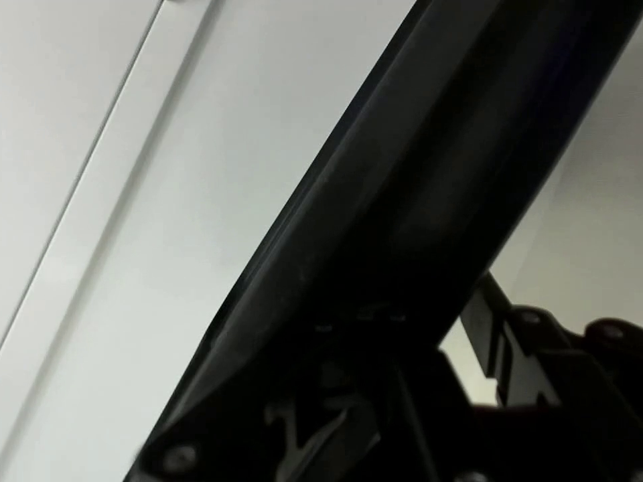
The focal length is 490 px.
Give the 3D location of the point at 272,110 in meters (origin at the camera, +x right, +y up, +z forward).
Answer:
(-0.062, 0.167, 0.635)

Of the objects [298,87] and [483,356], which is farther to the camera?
[298,87]

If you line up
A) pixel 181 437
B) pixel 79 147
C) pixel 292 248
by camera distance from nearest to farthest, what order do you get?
1. pixel 181 437
2. pixel 292 248
3. pixel 79 147

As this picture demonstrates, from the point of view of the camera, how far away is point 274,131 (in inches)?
25.20

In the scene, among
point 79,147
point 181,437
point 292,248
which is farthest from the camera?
point 79,147

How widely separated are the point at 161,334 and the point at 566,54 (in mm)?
640

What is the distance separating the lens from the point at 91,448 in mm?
685

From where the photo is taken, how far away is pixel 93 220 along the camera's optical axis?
2.094 feet

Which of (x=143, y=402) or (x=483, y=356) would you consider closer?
(x=483, y=356)

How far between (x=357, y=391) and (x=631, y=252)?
0.574 metres

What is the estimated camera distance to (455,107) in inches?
4.75

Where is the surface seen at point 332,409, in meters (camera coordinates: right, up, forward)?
(0.003, -0.041, 0.121)

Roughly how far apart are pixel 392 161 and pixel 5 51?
646 millimetres

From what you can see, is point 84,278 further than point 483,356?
Yes

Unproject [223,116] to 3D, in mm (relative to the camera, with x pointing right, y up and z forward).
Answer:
(-124, 158, 632)

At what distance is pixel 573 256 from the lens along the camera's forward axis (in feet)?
2.149

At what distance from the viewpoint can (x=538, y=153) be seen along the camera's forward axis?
12.6 cm

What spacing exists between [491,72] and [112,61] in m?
0.598

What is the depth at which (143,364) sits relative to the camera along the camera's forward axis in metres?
0.676

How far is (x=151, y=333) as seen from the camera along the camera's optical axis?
2.201 feet

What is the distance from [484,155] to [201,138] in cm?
55.7

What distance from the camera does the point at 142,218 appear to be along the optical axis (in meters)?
0.648

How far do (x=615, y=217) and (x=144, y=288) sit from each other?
0.613 meters
